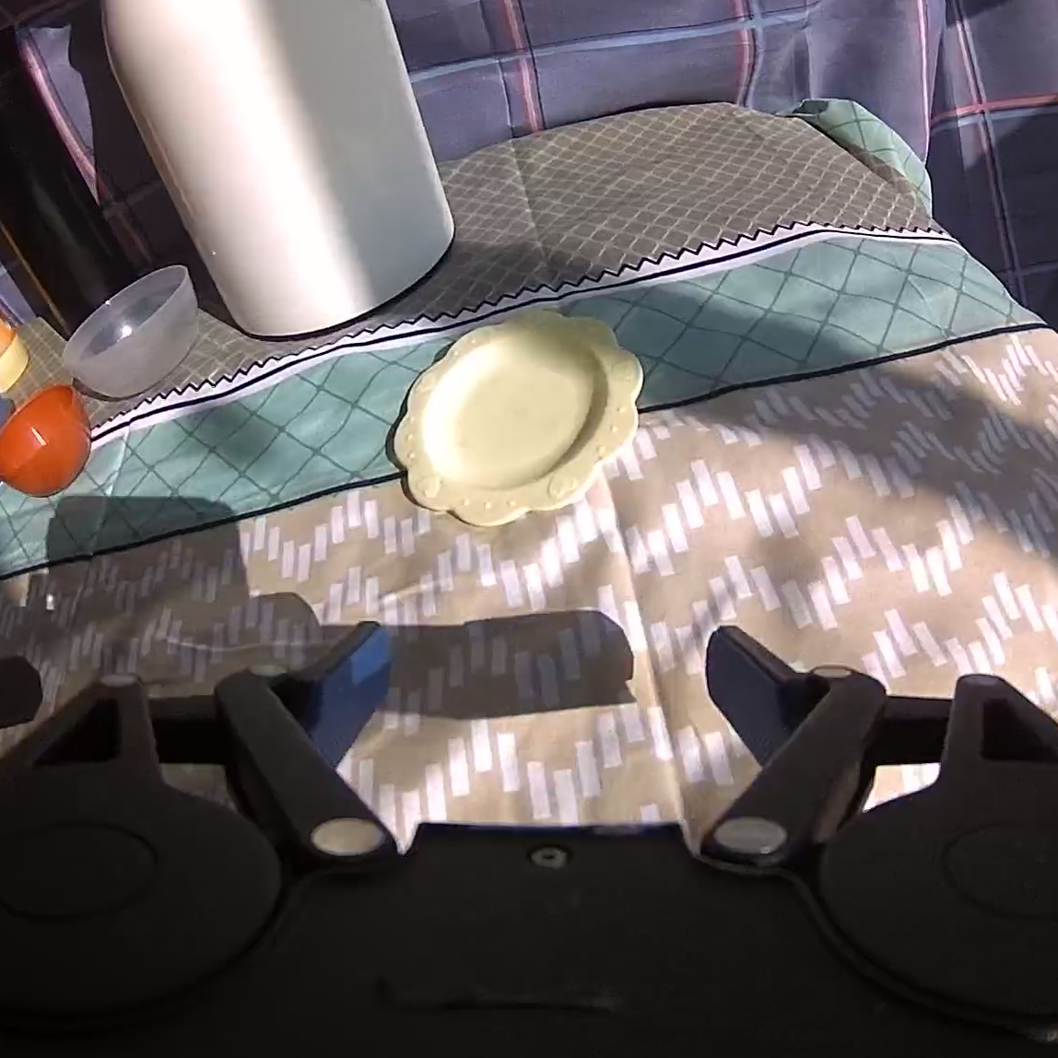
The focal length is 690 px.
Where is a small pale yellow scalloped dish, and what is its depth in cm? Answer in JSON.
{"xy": [508, 425], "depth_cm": 26.2}
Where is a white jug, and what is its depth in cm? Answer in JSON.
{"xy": [252, 42], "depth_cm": 24.6}
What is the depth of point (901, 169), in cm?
41.8
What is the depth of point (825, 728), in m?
0.076
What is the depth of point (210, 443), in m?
0.303
